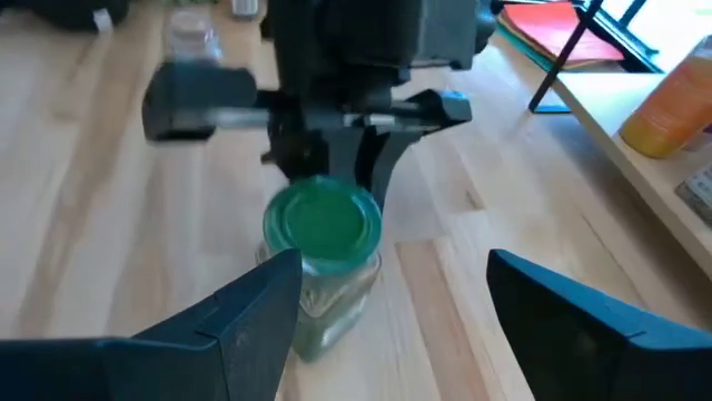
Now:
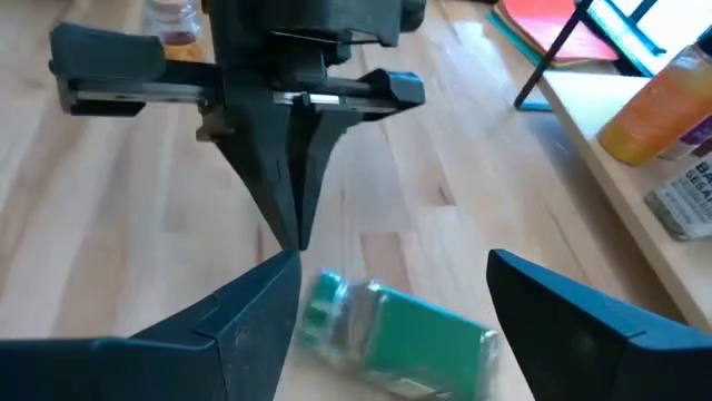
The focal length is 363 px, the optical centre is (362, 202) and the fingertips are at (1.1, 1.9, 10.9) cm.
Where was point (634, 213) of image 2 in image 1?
[666, 205]
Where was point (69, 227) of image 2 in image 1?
[110, 251]
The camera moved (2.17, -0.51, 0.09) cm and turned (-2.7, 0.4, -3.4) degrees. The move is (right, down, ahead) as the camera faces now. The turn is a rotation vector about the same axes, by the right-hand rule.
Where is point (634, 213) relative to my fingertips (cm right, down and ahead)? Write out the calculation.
Same point in image 1: (666, 205)
Lens distortion: small
With the camera's turn undone = (666, 205) rotated by (2.7, -0.4, 3.4) degrees = (661, 206)
Disparity in x = 661 - 634 = 27 px
Pixels from centre = 661 - 362 = 299 px
Depth = (focal length · move right - pixels from centre · move ahead) / disparity = (363 · 2.17 - 299 · 0.09) / 27 = (787.71 - 26.91) / 27 = 760.8 / 27 = 28.2 cm
Right of the camera ≈ 21.4 cm
Down from the camera ≈ 0.9 cm
From the fingertips = (right, down, depth) - fingertips = (21.4, 0.9, 28.2) - (1.1, 1.9, 10.9) = (20.3, -1.0, 17.3) cm
Is that point where the fingertips would close? no
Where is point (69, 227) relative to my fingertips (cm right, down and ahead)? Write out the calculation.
Same point in image 1: (110, 251)
Lens distortion: small
With the camera's turn undone = (110, 251) rotated by (2.7, -0.4, 3.4) degrees = (105, 219)
Disparity in x = 105 - 69 = 36 px
Pixels from centre = 105 - 362 = -257 px
Depth = (focal length · move right - pixels from centre · move ahead) / disparity = (363 · 2.17 - (-257) · 0.09) / 36 = (787.71 - (-23.13)) / 36 = 810.84 / 36 = 22.5 cm
Right of the camera ≈ -18.4 cm
Down from the camera ≈ 1.6 cm
From the fingertips = (right, down, depth) - fingertips = (-18.4, 1.6, 22.5) - (1.1, 1.9, 10.9) = (-19.5, -0.3, 11.6) cm
Is that point where the fingertips would close? no
